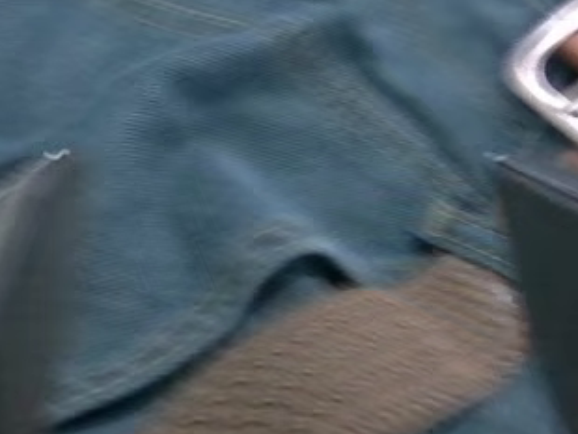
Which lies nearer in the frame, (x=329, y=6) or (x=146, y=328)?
(x=146, y=328)

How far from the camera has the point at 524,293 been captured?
0.09m

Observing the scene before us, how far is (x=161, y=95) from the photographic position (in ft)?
0.65

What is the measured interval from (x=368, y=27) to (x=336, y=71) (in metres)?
0.02

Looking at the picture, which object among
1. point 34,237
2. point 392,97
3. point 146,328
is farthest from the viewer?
point 392,97

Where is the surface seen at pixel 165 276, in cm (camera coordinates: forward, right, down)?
(17.4, -2.9, 1.4)

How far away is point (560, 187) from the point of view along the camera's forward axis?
0.273 ft

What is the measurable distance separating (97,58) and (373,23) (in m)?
0.08

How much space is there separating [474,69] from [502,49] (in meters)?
0.01

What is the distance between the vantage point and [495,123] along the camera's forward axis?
209 millimetres

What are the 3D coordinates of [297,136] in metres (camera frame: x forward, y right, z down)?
(0.197, 0.002, -0.022)

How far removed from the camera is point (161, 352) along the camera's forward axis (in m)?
0.17

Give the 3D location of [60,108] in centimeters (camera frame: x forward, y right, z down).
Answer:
(19.2, -6.1, -2.9)

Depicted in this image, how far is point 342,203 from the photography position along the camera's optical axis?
7.55 inches

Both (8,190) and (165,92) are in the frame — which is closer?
(8,190)

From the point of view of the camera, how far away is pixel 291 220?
18.6 centimetres

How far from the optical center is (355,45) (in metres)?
0.21

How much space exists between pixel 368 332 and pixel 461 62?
0.09m

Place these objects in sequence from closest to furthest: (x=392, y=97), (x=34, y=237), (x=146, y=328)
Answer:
(x=34, y=237)
(x=146, y=328)
(x=392, y=97)

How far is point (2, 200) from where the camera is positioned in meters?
0.07

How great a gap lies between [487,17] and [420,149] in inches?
2.20

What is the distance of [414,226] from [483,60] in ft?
0.20
